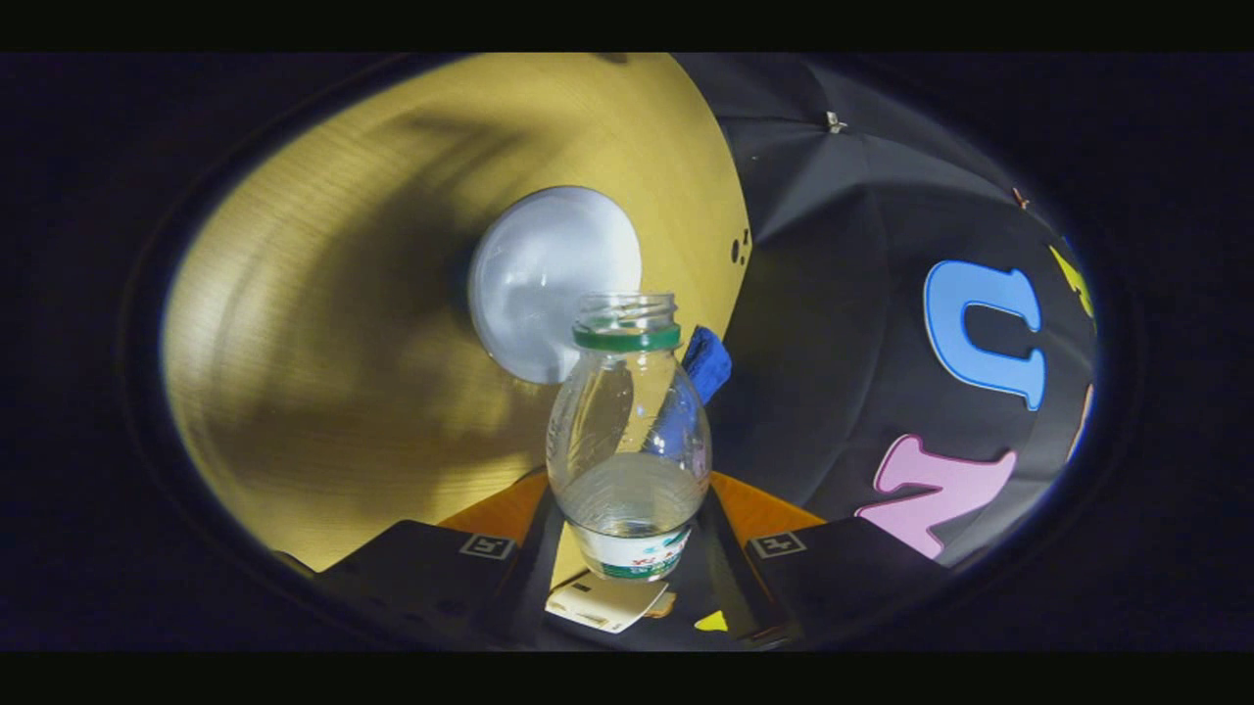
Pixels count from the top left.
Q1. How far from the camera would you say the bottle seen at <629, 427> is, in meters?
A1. 0.097 m

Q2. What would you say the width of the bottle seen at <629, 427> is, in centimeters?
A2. 6.0 cm

